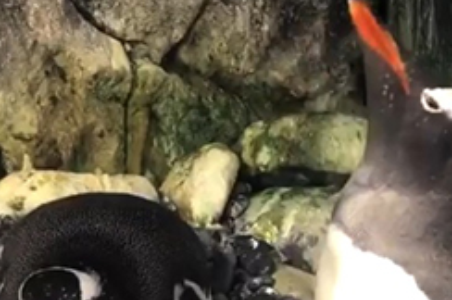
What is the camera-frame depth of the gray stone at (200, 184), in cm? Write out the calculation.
Edges: (230, 148), (180, 214)
Real size across the line of sight ≈ 18.8 cm
Size in pixels = √((230 - 180)² + (214 - 148)²) = 83 px
Focal length ≈ 1320 px
Distance from the camera = focal length · real size / size in pixels = 1320 · 18.8 / 83 = 299.0 cm
